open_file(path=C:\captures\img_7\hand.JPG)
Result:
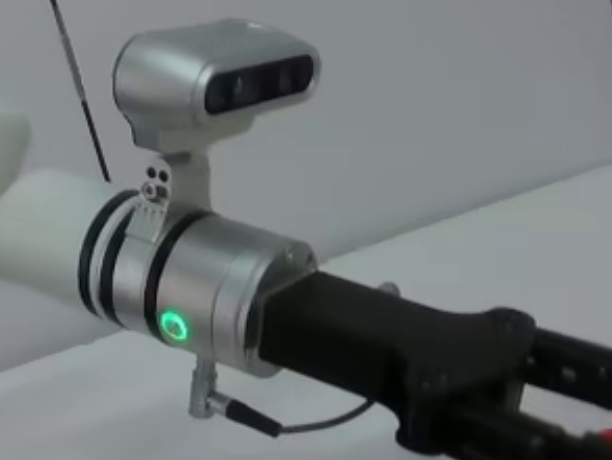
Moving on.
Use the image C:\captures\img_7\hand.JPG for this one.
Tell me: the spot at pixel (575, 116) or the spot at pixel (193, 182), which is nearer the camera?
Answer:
The spot at pixel (193, 182)
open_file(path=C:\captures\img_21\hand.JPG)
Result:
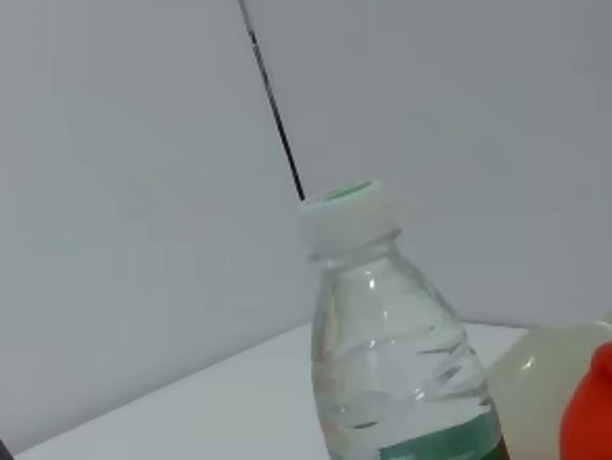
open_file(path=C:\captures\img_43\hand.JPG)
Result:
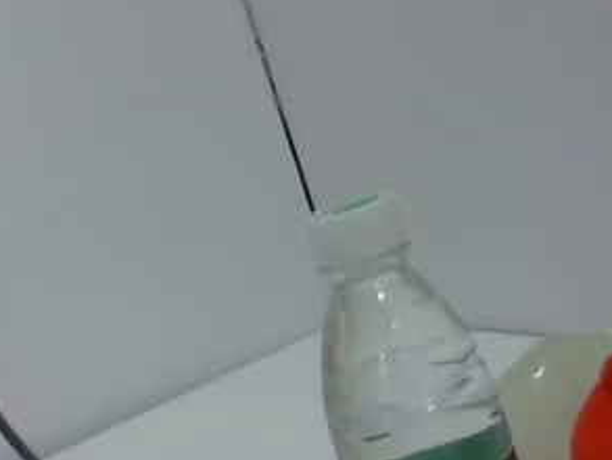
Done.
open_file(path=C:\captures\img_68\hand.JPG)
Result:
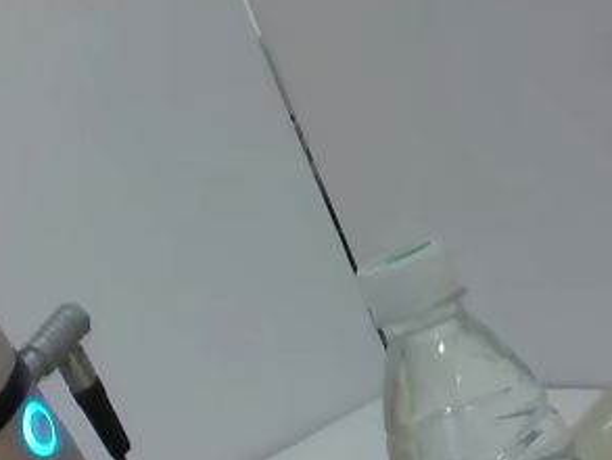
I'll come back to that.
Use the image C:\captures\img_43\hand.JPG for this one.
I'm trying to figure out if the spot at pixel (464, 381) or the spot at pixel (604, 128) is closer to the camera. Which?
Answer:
The spot at pixel (464, 381)
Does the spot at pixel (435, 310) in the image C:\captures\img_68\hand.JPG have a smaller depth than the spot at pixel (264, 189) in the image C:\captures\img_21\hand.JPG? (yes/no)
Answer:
Yes
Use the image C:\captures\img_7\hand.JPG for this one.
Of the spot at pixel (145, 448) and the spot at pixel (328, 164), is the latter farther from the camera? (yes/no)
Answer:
Yes
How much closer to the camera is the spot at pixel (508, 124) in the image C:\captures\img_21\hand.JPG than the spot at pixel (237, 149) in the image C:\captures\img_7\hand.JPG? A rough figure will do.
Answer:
13 cm
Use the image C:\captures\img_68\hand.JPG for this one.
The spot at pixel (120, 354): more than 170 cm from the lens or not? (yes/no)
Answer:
No
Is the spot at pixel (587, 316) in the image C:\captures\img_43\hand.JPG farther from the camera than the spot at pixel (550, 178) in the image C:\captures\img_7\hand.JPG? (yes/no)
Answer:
No
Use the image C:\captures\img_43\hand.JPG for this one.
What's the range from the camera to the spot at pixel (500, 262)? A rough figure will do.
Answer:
About 84 cm
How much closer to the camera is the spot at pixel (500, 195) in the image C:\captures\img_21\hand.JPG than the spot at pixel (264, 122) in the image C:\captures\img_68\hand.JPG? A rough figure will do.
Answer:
18 cm
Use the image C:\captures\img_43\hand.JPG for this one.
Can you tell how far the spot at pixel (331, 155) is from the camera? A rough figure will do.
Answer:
About 98 cm
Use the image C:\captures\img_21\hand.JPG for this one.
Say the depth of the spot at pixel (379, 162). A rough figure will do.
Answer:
About 92 cm
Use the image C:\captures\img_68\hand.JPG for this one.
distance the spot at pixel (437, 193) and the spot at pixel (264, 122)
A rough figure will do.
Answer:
About 18 cm
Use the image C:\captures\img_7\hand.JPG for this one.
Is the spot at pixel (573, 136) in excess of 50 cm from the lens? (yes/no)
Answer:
Yes
